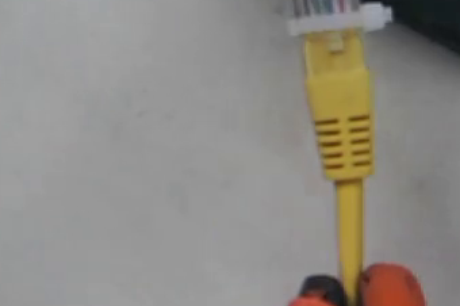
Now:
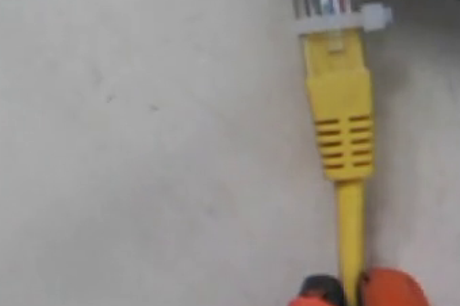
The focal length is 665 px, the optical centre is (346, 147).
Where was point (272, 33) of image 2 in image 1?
[252, 47]
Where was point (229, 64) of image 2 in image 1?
[223, 75]
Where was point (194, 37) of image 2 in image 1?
[195, 58]
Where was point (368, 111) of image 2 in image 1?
moved
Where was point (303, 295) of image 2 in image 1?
on the gripper
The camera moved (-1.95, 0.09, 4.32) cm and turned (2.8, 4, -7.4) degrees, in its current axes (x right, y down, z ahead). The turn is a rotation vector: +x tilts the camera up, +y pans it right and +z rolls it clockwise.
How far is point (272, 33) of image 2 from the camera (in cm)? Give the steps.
Same point in image 1: (252, 47)
Lens distortion: small
Without the rotation = (252, 47) rotated by (-2.8, -4, 7.4) degrees = (217, 65)
Shift in x = 217 − 272 = -55 px
Pixels from centre = 217 − 346 = -129 px
Depth = (focal length × move right − pixels from centre × move ahead) / shift = (665 × (-1.95) − (-129) × 4.32) / (-55) = (-1296.75 − (-557.28)) / (-55) = -739.47 / (-55) = 13.4 cm
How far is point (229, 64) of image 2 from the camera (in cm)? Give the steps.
Same point in image 1: (223, 75)
Lens distortion: small
Without the rotation = (223, 75) rotated by (-2.8, -4, 7.4) degrees = (183, 88)
Shift in x = 183 − 229 = -46 px
Pixels from centre = 183 − 346 = -163 px
Depth = (focal length × move right − pixels from centre × move ahead) / shift = (665 × (-1.95) − (-163) × 4.32) / (-46) = (-1296.75 − (-704.16)) / (-46) = -592.59 / (-46) = 12.9 cm
